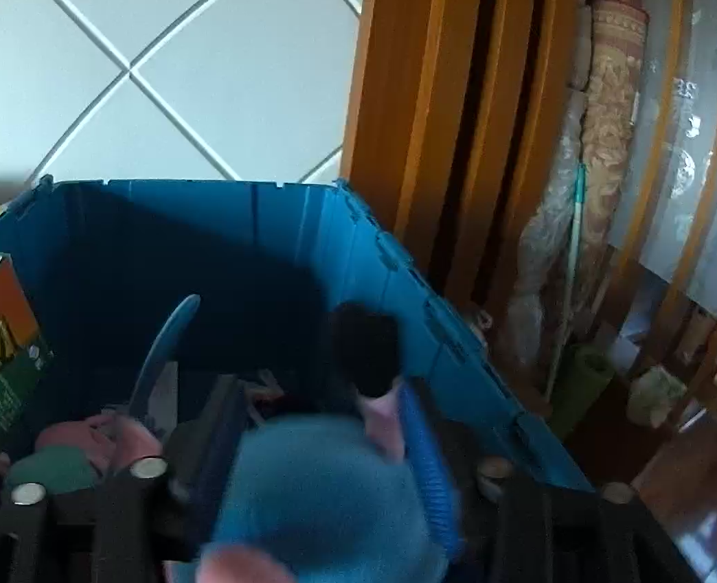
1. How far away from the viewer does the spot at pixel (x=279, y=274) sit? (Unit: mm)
~576 mm
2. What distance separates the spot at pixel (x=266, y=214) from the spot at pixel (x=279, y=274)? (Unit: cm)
~8.8 cm
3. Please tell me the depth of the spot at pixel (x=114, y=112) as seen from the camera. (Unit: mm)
~648 mm
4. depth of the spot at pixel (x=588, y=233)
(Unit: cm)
~102.3 cm
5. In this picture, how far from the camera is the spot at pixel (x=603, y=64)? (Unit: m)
~0.830 m
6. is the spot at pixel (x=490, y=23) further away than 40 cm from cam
Yes
